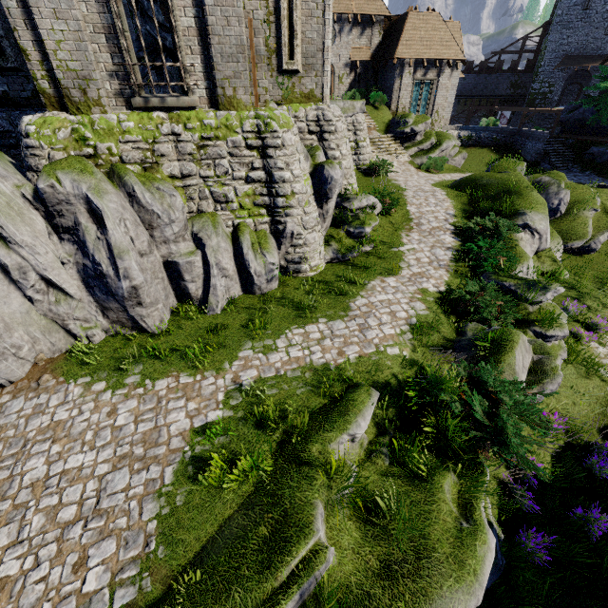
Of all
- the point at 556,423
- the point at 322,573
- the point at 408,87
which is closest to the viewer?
the point at 322,573

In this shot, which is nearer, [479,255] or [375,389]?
[375,389]

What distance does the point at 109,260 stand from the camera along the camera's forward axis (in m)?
7.67

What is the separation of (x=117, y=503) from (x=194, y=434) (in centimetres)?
159

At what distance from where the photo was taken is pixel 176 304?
946 cm

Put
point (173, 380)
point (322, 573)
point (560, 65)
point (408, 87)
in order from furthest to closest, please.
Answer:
point (560, 65), point (408, 87), point (173, 380), point (322, 573)

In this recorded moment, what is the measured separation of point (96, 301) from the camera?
27.1ft

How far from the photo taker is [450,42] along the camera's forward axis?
26.4 m

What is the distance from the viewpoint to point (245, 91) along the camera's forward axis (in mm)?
8867

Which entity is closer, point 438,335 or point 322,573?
point 322,573

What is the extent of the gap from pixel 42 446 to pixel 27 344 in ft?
9.66

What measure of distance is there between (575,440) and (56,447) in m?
13.0

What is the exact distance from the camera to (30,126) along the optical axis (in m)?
7.61

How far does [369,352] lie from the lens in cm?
806

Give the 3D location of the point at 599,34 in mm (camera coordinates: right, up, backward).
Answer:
(36169, 32918, -37156)

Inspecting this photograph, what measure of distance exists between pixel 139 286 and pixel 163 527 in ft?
17.7

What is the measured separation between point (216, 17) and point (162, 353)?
345 inches

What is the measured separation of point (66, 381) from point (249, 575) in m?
6.48

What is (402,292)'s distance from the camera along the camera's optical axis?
10242 mm

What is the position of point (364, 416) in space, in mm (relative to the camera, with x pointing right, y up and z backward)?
(1238, -2310, -6238)

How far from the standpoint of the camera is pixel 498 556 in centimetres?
554

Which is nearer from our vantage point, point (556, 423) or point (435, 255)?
point (556, 423)

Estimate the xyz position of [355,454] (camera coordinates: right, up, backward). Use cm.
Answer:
(102, -296, -597)
